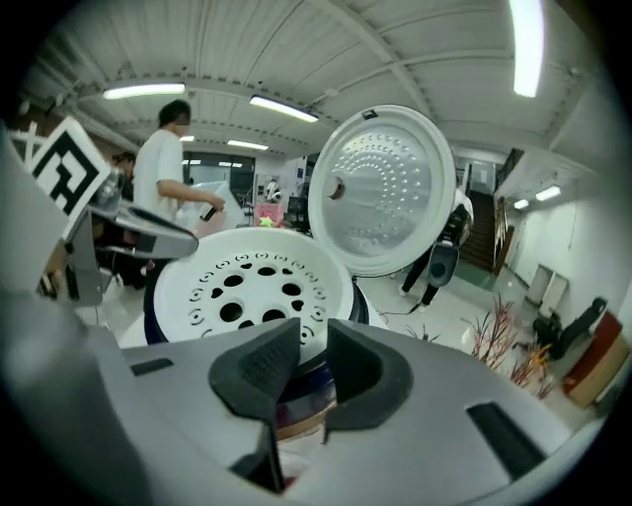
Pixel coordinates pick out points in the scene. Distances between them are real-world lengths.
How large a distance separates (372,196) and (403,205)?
2.02 inches

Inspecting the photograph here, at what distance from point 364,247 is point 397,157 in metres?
0.136

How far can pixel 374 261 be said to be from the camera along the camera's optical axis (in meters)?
0.194

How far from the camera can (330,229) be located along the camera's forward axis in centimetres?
28.6

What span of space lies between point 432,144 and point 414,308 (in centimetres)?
227.6

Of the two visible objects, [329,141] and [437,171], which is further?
[329,141]

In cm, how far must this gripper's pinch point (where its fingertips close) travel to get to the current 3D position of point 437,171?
19.6

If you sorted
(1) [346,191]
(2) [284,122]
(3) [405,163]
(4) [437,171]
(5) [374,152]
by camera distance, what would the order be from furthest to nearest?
(2) [284,122], (1) [346,191], (5) [374,152], (3) [405,163], (4) [437,171]

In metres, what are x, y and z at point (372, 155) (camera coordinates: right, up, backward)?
(0.088, 0.140, -0.200)

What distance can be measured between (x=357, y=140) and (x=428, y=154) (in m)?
0.126

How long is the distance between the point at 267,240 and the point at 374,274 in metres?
0.173

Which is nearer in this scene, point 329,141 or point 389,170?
point 389,170

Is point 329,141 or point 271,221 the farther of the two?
point 271,221

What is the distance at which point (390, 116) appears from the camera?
0.514 feet

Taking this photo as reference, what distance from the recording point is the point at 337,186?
0.255 meters

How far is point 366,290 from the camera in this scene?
200.1 cm

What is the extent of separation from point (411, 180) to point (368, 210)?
0.074 m

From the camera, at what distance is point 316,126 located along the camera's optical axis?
3070 mm

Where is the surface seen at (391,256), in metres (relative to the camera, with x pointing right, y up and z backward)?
(0.096, -0.012, -0.175)

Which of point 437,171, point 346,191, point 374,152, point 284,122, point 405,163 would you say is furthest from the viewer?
point 284,122

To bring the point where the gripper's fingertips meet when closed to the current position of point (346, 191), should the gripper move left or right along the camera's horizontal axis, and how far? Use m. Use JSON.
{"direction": "right", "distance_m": 0.061}

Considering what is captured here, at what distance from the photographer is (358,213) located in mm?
228

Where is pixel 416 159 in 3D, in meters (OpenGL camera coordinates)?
(0.124, 0.107, -0.147)

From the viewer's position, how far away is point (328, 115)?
2488 mm

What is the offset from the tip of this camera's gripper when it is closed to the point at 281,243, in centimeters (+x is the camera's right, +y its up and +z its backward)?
(-4.7, 5.8, -13.1)

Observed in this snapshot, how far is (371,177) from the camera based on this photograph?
0.673 feet
